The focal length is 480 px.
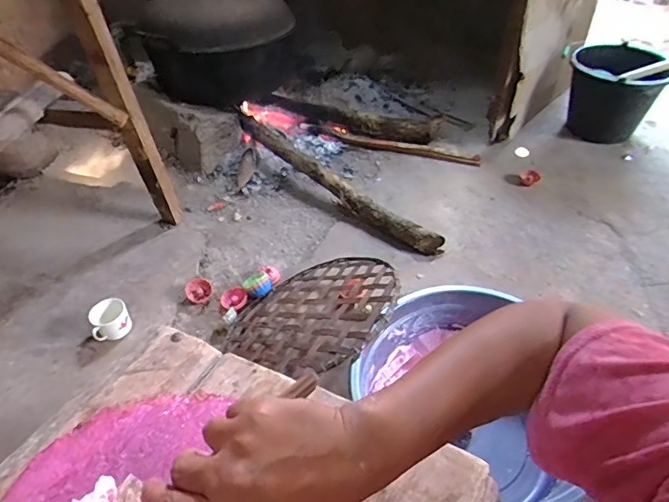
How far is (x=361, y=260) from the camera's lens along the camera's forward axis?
3.703 ft

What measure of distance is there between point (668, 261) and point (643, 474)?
118.6cm

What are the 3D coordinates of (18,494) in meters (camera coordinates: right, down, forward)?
(-0.350, 0.270, 0.532)

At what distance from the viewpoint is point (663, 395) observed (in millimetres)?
273

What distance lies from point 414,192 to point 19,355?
3.625ft

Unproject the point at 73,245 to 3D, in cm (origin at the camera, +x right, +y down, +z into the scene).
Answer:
(-73.3, -1.6, 134.8)

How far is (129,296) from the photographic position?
1161 millimetres

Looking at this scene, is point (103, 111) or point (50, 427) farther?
point (103, 111)

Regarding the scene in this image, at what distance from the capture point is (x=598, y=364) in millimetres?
320

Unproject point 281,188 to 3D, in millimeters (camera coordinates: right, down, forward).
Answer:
(-168, -198, 1508)

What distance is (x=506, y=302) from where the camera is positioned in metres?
0.93

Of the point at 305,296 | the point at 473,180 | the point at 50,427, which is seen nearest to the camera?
the point at 50,427

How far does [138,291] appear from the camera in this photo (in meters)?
1.17

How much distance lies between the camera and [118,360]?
68.8 centimetres

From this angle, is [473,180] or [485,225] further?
[473,180]

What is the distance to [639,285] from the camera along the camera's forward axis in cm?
118.4

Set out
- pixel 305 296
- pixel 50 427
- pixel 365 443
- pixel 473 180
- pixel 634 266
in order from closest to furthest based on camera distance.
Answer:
1. pixel 365 443
2. pixel 50 427
3. pixel 305 296
4. pixel 634 266
5. pixel 473 180

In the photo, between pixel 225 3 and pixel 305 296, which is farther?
pixel 225 3

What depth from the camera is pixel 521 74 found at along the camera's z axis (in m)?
1.43

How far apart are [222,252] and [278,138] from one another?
45.1 centimetres

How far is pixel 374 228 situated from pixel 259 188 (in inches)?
16.68

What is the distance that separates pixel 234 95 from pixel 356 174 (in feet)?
1.71

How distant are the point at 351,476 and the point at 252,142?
1457 mm
